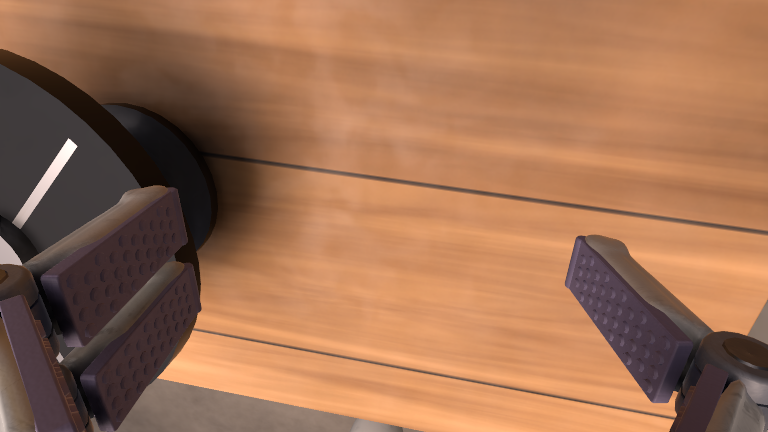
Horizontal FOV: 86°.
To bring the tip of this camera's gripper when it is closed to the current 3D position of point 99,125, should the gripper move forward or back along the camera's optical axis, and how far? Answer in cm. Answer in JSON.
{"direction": "forward", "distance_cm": 2.5}

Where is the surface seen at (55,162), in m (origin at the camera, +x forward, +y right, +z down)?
(0.162, -0.129, -0.021)

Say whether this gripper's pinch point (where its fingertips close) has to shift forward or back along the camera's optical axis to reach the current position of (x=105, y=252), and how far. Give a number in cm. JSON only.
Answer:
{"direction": "back", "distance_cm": 4.0}

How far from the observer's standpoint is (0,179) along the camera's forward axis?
169 millimetres

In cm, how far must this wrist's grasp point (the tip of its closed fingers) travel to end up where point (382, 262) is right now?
13.5

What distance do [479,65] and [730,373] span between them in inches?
6.78

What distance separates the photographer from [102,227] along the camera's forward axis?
96 millimetres

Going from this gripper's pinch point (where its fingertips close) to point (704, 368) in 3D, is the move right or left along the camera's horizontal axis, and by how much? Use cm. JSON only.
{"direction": "right", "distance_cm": 6.3}

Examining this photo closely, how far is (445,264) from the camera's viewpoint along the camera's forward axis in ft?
0.852

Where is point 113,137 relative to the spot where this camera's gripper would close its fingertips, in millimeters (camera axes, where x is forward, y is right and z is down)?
(27, -103, -43)

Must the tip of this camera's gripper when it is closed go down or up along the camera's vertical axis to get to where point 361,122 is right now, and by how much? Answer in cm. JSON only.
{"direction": "up", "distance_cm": 6.5}

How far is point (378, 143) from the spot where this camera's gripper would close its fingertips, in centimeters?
11.7

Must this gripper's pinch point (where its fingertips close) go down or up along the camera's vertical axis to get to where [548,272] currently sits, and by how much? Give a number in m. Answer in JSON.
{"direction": "down", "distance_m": 0.022}

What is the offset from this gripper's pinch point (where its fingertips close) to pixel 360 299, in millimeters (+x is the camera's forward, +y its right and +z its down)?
(148, -15, 44)

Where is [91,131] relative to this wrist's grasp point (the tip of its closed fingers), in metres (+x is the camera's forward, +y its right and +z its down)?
(0.022, -0.108, -0.044)

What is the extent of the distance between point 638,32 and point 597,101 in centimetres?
3.4

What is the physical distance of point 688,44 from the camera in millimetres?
195

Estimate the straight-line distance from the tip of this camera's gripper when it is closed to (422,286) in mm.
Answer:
143

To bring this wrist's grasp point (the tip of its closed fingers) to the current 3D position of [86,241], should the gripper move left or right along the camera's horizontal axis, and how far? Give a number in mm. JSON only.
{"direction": "left", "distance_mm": 64}

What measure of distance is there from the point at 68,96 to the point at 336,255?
6.30 inches
